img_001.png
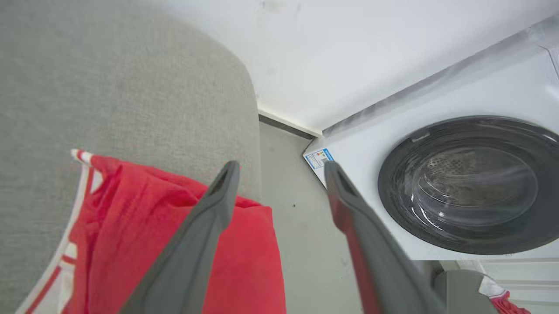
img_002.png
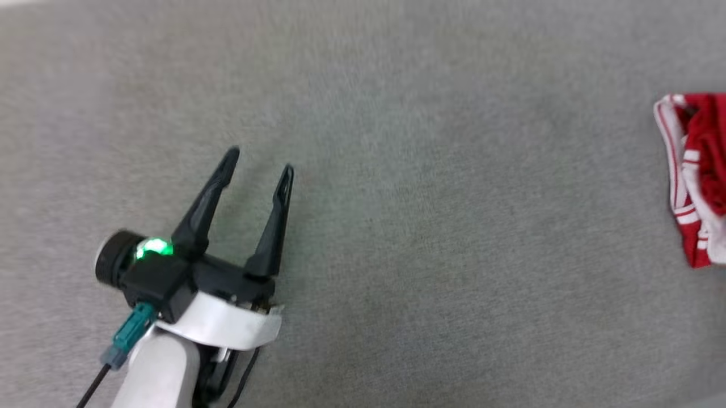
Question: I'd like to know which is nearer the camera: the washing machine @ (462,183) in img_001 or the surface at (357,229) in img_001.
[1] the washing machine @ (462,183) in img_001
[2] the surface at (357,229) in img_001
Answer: [2]

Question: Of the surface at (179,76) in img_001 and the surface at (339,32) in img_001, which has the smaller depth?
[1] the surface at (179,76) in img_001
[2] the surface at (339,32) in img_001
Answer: [1]

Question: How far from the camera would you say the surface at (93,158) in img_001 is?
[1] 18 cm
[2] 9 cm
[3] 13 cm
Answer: [3]

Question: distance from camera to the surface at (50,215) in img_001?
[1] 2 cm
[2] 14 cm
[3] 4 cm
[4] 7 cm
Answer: [2]

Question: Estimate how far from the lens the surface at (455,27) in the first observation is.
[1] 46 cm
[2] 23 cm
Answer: [1]

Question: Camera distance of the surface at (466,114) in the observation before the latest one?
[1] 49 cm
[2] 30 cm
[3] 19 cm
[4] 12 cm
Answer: [1]

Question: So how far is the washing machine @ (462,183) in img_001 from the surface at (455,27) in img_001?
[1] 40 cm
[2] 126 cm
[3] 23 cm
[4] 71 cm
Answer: [1]

